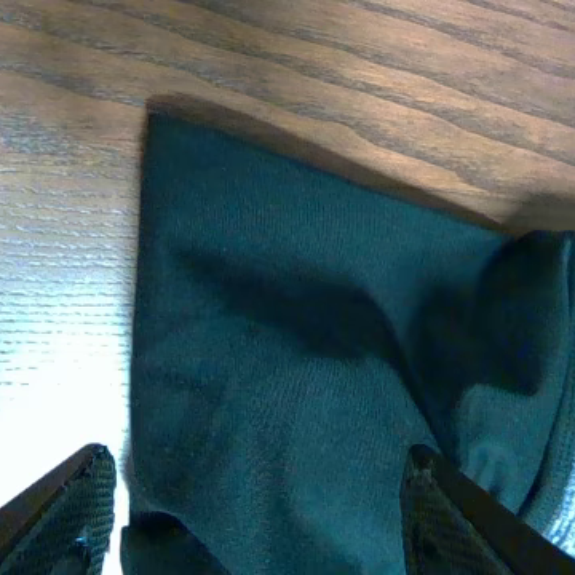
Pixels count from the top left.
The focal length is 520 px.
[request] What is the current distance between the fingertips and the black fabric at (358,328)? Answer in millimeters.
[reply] 113
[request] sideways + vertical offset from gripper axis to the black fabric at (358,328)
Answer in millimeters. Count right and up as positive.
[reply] 42, -28
